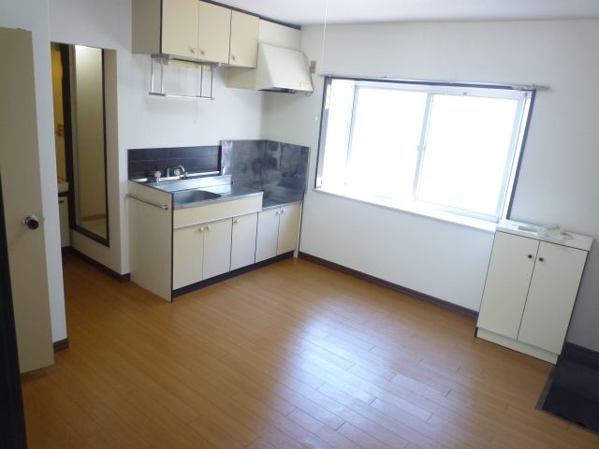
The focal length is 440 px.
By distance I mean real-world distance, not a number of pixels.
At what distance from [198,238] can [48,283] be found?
53.6 inches

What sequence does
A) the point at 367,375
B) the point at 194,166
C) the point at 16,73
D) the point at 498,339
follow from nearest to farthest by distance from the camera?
the point at 16,73 < the point at 367,375 < the point at 498,339 < the point at 194,166

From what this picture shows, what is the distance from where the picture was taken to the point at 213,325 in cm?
343

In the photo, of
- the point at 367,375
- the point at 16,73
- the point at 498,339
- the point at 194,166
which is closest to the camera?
the point at 16,73

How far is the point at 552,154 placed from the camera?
11.2 feet

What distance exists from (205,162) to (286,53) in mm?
1355

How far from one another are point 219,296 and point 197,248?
0.48 metres

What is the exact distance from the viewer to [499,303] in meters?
3.48

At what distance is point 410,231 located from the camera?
4.18 meters

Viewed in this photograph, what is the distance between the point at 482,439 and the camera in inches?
99.2

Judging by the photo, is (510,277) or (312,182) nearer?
(510,277)

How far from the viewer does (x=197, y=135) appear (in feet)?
14.1

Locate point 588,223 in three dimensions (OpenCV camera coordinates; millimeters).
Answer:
(2173, -11, 3332)

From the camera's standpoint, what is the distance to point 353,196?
14.9ft

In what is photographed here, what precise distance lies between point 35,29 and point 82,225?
2.37 m

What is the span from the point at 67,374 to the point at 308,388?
4.85 ft

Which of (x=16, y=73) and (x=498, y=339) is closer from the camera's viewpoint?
(x=16, y=73)

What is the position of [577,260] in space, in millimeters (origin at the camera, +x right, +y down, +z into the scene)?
(1963, 255, 3133)

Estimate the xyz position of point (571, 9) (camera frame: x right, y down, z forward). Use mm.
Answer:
(1801, -1423, 2934)

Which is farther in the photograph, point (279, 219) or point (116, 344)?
point (279, 219)

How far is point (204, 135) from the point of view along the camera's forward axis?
4.36 meters

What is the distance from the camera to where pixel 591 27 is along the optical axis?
10.3ft

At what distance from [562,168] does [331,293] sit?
219 cm
